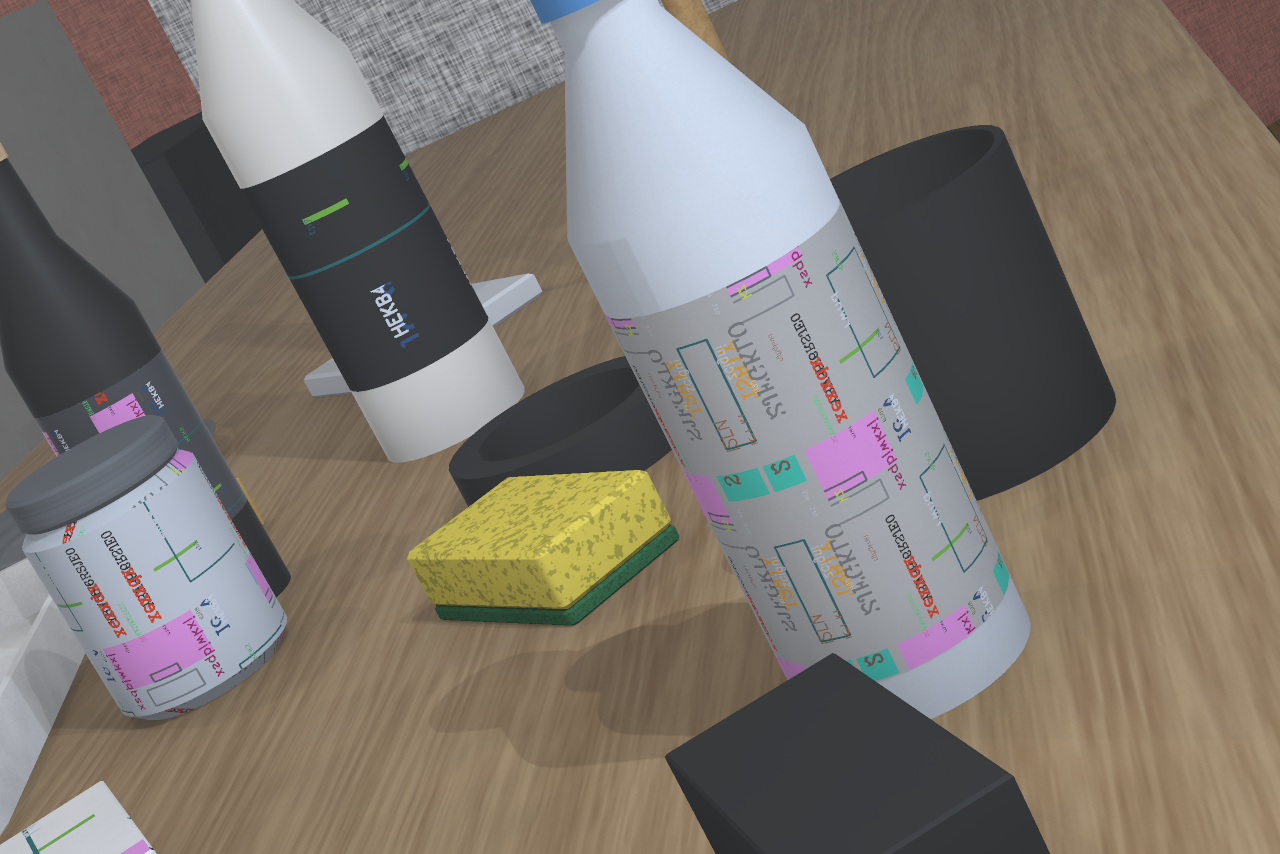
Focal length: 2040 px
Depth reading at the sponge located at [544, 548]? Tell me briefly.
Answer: About 69 centimetres.
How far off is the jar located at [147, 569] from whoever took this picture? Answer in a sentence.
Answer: The jar located at [147, 569] sits about 77 centimetres away.
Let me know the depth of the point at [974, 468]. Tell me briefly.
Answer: Approximately 63 centimetres.
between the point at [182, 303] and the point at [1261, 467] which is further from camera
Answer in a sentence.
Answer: It's the point at [182, 303].
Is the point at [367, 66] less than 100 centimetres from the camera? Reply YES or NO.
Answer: NO.
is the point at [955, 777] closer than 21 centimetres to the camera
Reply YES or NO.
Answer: NO.
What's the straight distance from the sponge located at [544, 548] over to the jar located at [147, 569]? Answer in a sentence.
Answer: That's roughly 18 centimetres.
